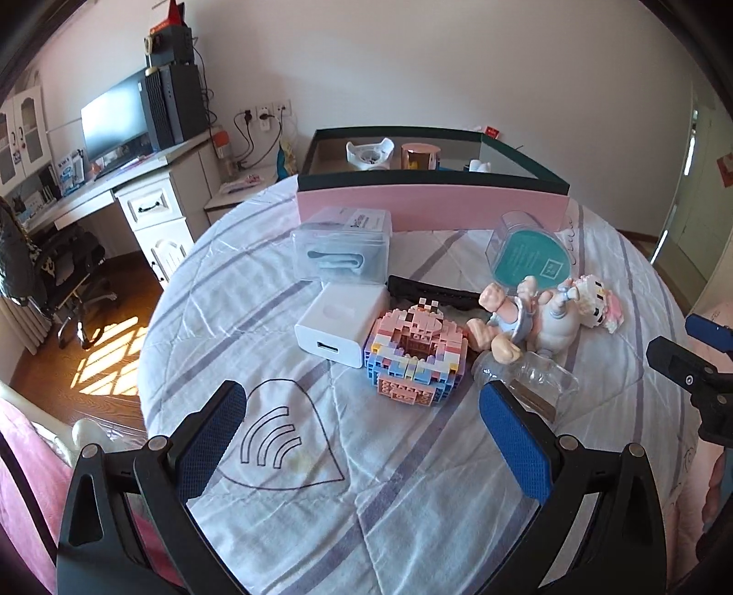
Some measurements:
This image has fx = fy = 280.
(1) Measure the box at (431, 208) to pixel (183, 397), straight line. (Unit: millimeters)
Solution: 238 mm
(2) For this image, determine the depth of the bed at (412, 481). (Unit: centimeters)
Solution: 10.2 cm
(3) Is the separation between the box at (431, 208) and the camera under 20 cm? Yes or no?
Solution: no
